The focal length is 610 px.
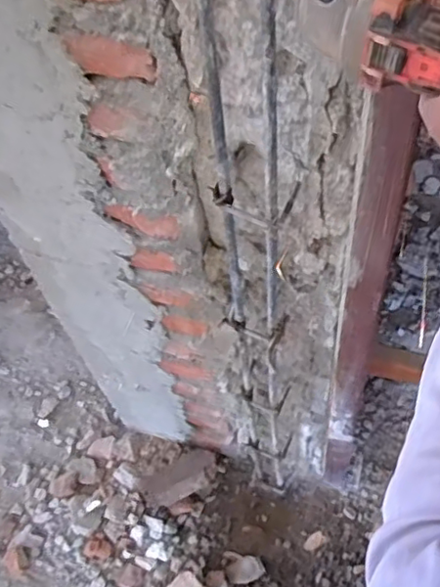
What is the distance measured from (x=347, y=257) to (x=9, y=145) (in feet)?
1.261

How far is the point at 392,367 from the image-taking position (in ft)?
3.470

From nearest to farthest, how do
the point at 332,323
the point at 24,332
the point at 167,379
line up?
the point at 332,323 → the point at 167,379 → the point at 24,332

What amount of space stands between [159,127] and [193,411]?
676 mm

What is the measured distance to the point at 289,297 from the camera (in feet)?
2.560

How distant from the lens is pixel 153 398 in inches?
45.49

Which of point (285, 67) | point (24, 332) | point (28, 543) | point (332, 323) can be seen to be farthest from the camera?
point (24, 332)

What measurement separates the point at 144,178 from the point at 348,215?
22.1 cm

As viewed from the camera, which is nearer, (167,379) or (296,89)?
(296,89)

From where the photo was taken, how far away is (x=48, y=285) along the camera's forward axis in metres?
0.907

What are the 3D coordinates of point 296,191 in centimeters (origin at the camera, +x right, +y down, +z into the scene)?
(7.8, -10.3, 60.9)

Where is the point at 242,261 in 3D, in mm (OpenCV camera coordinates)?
(29, -39, 747)

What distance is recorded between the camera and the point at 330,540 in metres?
1.222

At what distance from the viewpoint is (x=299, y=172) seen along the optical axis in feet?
1.942

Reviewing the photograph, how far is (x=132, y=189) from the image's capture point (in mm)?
685

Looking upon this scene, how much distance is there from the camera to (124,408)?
125.5 centimetres

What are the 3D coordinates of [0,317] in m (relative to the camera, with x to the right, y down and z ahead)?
(-0.537, 0.060, 1.584)

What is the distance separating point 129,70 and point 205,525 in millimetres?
953

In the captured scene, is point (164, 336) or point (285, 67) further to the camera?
point (164, 336)

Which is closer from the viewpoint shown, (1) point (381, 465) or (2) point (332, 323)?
(2) point (332, 323)

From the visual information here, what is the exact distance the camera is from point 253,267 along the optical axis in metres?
0.754

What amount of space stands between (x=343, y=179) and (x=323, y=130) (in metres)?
0.059

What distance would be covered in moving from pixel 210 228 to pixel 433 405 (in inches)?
18.75
